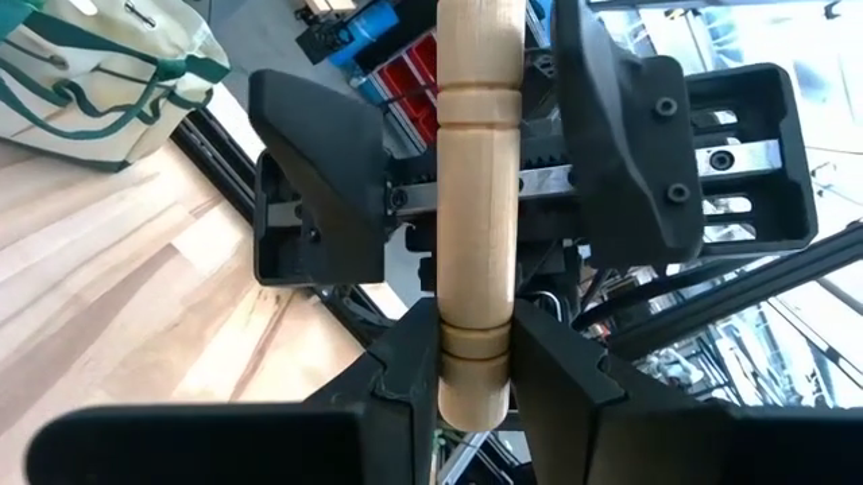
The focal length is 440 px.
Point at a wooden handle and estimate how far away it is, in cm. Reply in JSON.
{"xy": [480, 24], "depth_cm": 8.3}
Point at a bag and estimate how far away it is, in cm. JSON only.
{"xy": [109, 72], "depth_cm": 31.0}
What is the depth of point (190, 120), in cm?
53.6
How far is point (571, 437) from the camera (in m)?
0.07
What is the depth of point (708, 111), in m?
0.15
